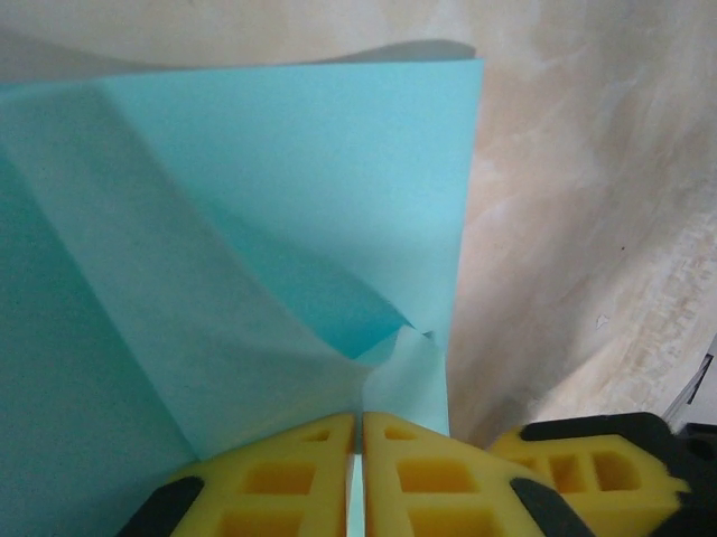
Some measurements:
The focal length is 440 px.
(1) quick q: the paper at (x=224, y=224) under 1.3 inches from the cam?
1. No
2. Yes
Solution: 1
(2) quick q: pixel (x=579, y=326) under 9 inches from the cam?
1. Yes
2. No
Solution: 1
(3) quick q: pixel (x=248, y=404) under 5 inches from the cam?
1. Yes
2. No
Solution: 1
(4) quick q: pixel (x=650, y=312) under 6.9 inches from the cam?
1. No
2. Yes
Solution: 1
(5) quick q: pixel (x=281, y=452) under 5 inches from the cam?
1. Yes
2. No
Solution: 1
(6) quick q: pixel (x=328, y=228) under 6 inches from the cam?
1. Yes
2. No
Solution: 1
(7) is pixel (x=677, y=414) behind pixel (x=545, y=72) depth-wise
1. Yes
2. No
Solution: 1
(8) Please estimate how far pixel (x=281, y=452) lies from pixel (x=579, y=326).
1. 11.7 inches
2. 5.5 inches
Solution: 2
